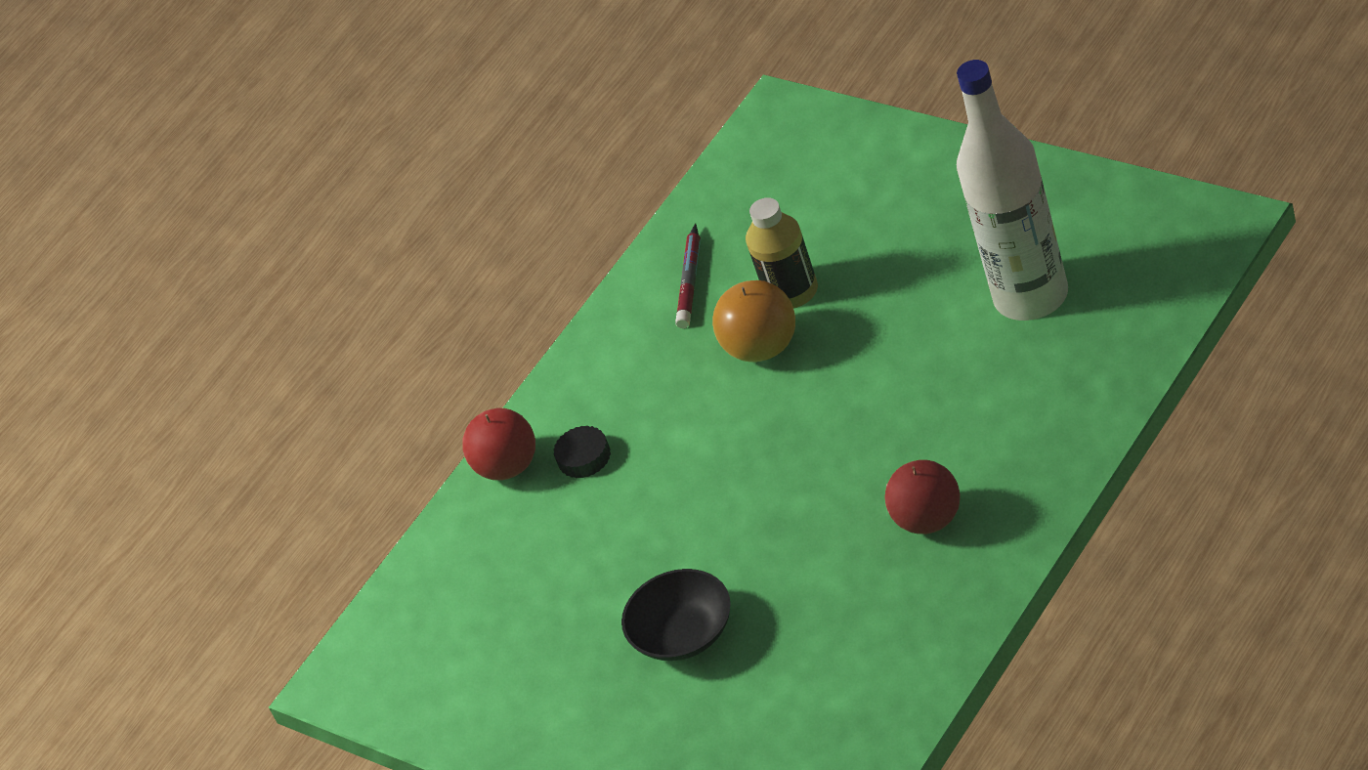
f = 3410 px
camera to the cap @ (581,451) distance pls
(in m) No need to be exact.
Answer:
3.4
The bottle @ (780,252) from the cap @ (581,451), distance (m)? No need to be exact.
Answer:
0.3
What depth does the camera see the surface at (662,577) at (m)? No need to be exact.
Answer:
3.2
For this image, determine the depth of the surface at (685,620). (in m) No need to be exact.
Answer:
3.2
